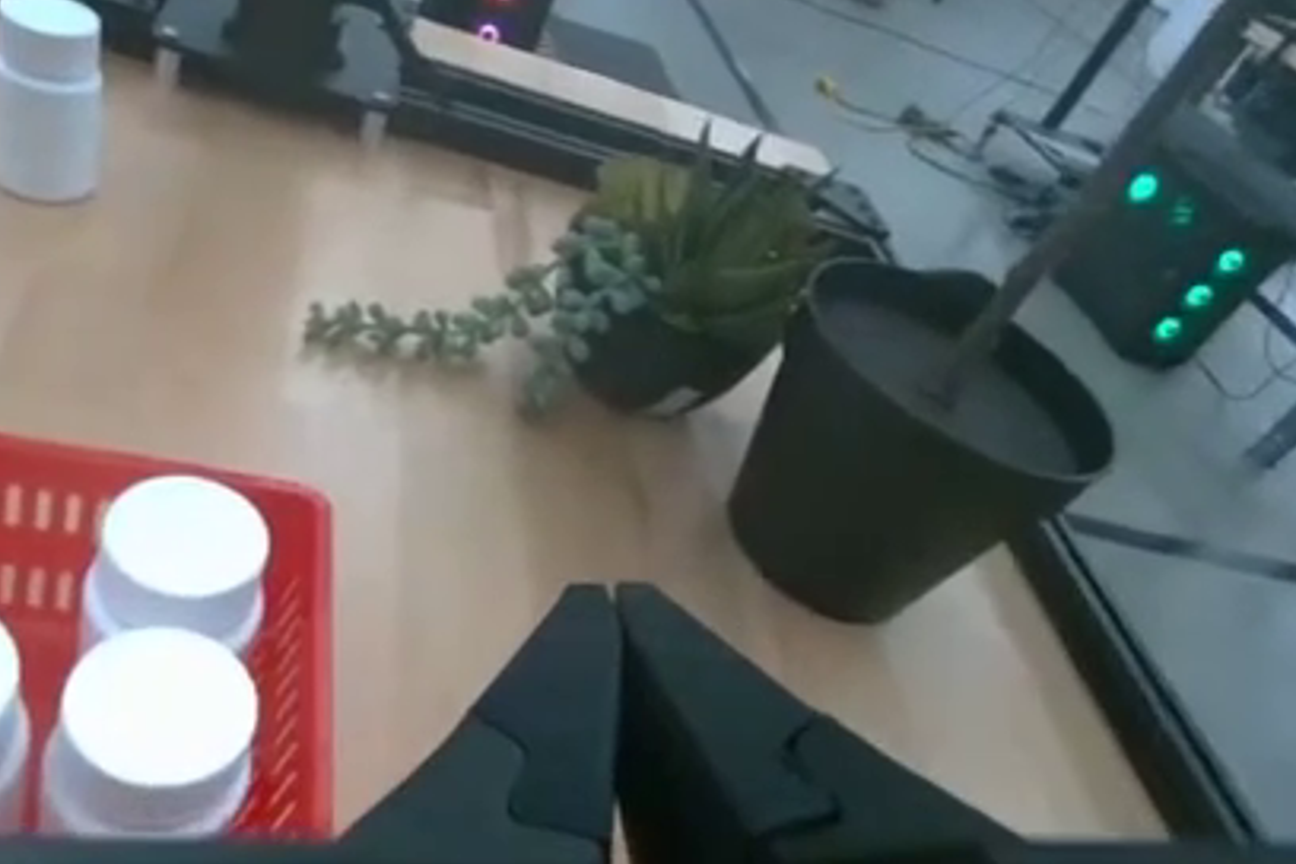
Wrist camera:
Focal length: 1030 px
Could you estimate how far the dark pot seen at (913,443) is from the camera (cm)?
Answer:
approximately 32.7 cm
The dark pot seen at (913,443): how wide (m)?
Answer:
approximately 0.136 m
